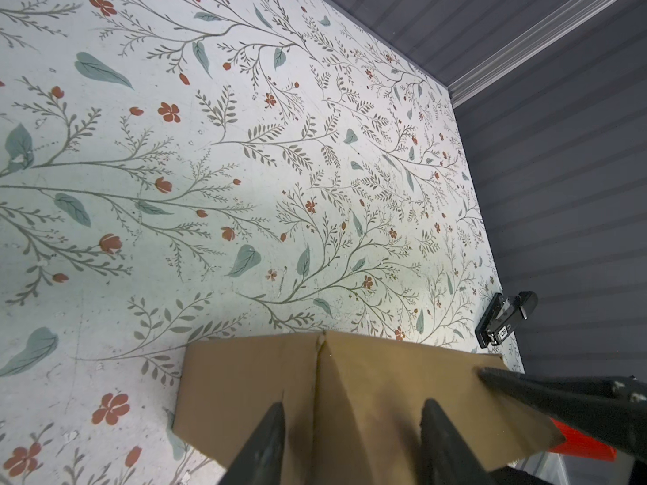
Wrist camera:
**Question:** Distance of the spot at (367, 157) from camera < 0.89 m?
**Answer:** Yes

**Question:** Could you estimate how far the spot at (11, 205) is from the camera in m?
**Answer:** 0.181

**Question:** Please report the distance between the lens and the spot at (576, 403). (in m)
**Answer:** 0.110

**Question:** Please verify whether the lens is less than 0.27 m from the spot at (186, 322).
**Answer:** Yes

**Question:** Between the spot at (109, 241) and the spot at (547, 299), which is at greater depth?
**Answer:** spot at (547, 299)

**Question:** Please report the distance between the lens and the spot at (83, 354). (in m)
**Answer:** 0.182

